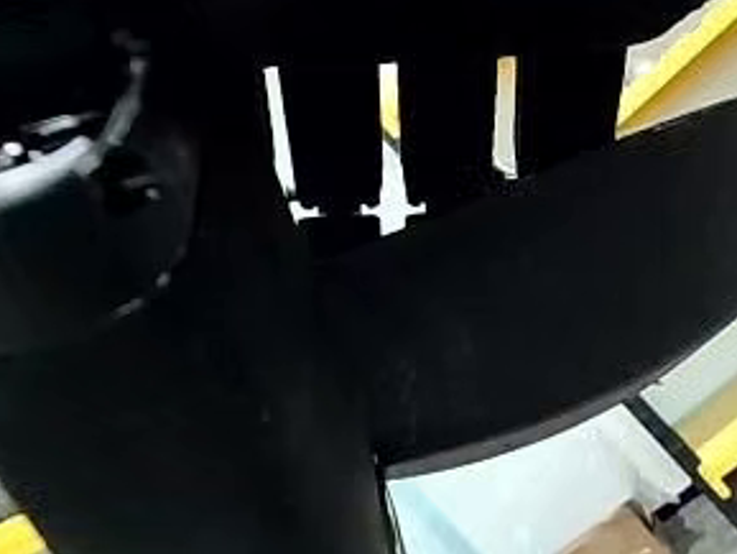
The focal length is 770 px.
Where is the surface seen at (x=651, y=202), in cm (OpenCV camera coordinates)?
(3.4, -0.9, 9.2)

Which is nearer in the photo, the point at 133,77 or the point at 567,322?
the point at 133,77

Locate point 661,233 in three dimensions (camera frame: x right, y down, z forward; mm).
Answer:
(34, -5, 91)

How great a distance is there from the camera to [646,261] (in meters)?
0.089

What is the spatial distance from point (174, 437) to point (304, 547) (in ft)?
0.062

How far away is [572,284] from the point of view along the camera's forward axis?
0.282 ft

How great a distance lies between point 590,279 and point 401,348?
23mm

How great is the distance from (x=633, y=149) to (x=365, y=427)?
1.92 inches

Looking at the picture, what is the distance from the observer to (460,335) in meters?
0.082

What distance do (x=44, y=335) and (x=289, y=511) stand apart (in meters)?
0.029

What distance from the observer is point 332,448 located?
0.076 m

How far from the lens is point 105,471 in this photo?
2.72 inches

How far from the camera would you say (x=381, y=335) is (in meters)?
0.081

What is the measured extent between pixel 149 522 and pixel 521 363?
4.2 centimetres

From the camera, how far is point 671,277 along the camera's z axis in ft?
0.293

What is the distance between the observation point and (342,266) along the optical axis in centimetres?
8.4

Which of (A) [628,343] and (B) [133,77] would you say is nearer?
(B) [133,77]

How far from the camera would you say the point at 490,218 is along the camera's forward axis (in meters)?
0.086

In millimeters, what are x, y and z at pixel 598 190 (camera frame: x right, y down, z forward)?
(27, -10, 93)
